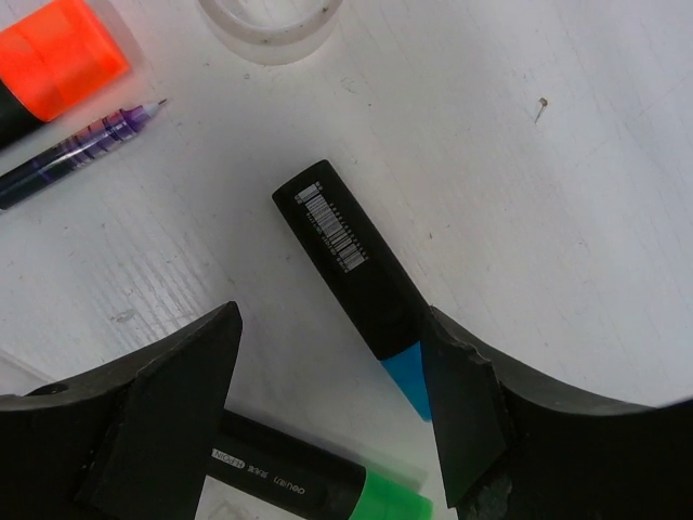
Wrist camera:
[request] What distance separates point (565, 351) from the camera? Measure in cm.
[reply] That's 18 cm.
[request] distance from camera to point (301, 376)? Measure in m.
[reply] Roughly 0.17 m.
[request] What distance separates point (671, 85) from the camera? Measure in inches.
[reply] Somewhere near 7 in.
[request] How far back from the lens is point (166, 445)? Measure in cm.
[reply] The depth is 9 cm.
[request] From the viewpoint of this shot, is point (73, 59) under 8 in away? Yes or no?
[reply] Yes
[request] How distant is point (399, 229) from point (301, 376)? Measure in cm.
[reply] Approximately 7 cm.
